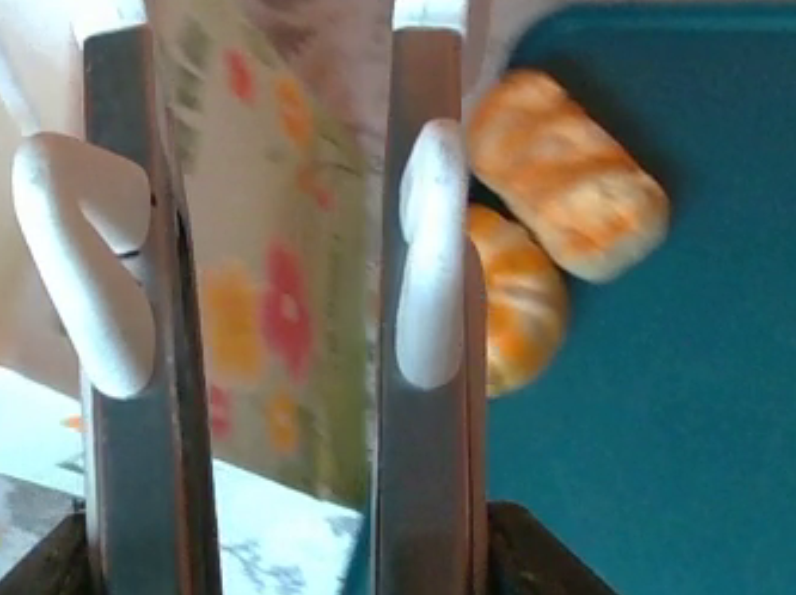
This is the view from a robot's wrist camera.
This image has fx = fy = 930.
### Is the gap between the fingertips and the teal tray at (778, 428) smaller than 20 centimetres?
no

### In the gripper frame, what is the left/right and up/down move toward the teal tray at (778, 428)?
20.7 centimetres to the right / 17.2 centimetres down

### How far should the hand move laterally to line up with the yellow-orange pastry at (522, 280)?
10.9 centimetres to the right

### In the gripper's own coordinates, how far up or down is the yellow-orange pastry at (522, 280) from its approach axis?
13.4 centimetres down

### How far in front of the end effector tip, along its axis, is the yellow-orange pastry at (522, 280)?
29.5 centimetres

